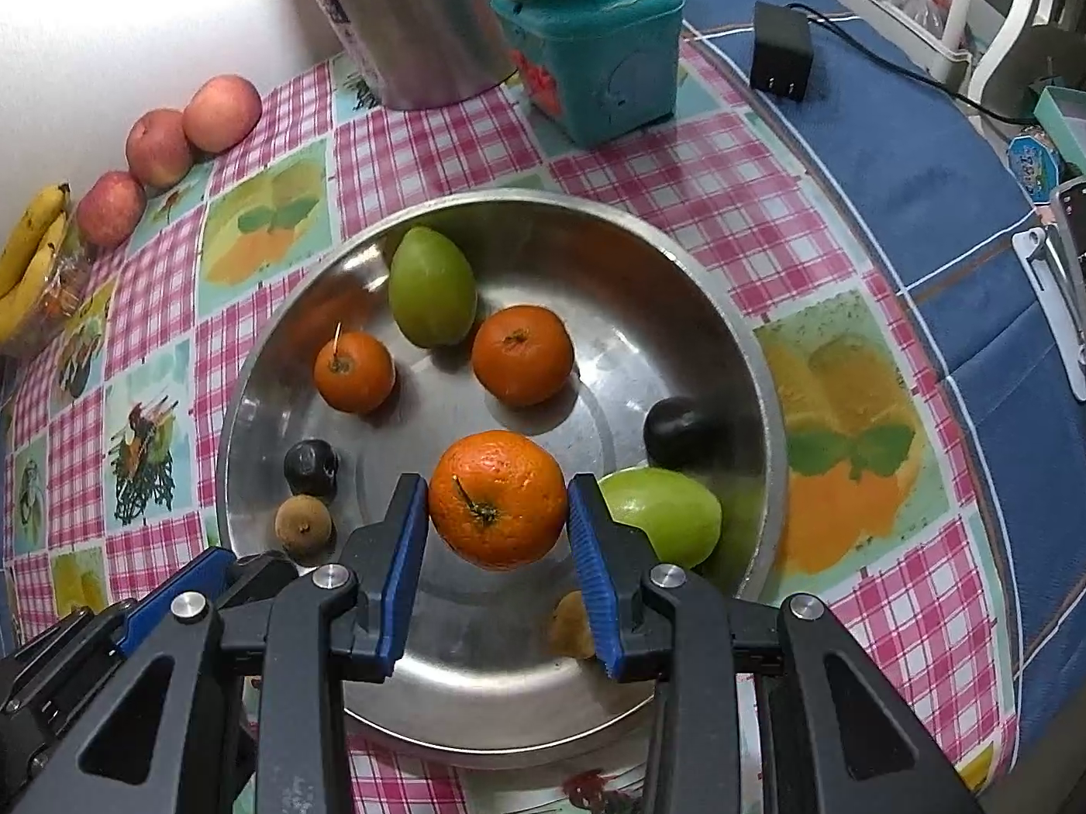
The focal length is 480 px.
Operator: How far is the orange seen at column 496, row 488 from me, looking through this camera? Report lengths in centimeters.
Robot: 11.2 centimeters
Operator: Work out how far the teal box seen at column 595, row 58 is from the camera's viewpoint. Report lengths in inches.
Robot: 7.2 inches
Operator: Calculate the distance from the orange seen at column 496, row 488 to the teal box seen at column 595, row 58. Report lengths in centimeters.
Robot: 19.0 centimeters
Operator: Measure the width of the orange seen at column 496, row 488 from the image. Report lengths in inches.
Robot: 1.4 inches
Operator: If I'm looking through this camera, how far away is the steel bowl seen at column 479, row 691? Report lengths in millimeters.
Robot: 157 millimeters
